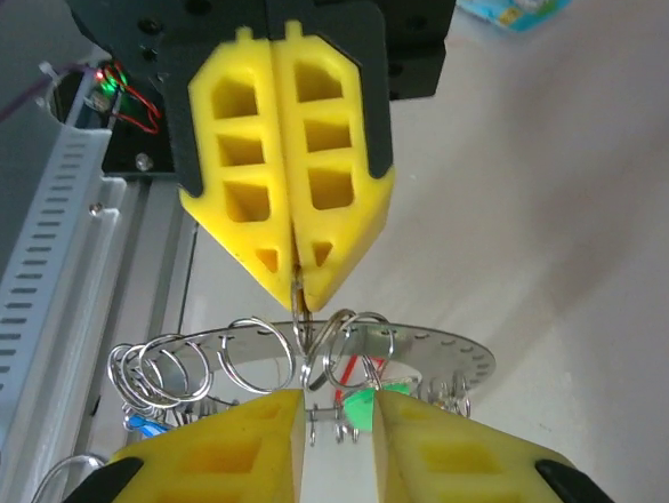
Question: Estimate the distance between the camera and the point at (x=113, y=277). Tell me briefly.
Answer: Somewhere near 0.314 metres.

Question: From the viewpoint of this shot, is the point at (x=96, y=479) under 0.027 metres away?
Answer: no

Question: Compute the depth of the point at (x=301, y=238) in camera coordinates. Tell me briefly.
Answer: Around 0.104 metres.

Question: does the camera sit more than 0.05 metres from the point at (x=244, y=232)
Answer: yes

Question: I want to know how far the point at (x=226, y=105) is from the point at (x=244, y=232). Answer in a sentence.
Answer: It's about 0.030 metres.

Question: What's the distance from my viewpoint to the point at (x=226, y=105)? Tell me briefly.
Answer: Roughly 0.105 metres.

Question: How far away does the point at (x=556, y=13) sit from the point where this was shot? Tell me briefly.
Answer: Close to 0.459 metres.

